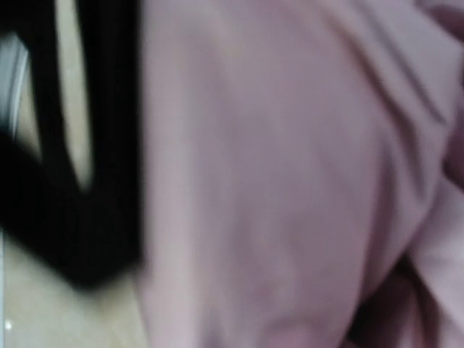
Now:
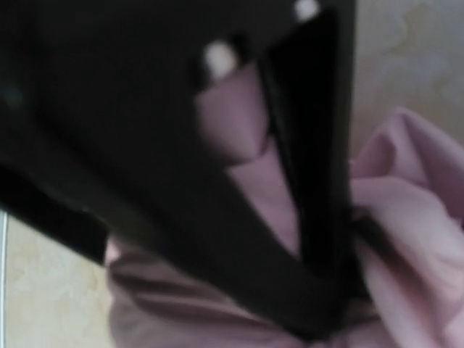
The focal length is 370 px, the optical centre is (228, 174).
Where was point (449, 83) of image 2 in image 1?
out of view
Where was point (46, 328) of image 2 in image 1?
[44, 319]
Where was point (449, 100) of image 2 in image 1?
out of view
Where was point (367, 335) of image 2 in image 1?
out of view
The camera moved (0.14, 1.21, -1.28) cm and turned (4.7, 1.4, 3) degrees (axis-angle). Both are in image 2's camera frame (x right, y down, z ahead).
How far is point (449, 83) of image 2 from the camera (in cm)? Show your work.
Match in image 1: out of view, so can't triangulate
Depth by eye ≈ 10.0 cm
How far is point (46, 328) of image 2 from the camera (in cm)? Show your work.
Match in image 1: (44, 319)
Lens distortion: too large to triangulate
Depth by eye ≈ 17.2 cm
